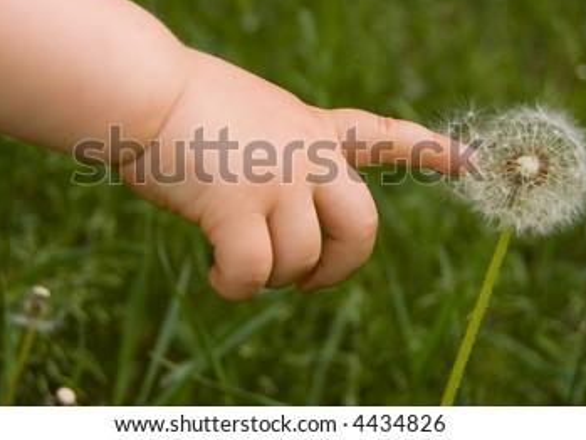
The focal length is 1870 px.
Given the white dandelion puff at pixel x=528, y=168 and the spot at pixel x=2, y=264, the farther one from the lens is the spot at pixel x=2, y=264.
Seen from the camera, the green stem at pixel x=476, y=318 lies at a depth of fifty-four centimetres.
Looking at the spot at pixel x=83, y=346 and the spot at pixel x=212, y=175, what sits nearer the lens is the spot at pixel x=212, y=175.
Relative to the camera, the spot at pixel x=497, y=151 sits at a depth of fifty-five centimetres.
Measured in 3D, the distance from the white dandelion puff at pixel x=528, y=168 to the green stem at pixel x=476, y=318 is five centimetres.
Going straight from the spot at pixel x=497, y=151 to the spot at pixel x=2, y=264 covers twenty-seven centimetres.
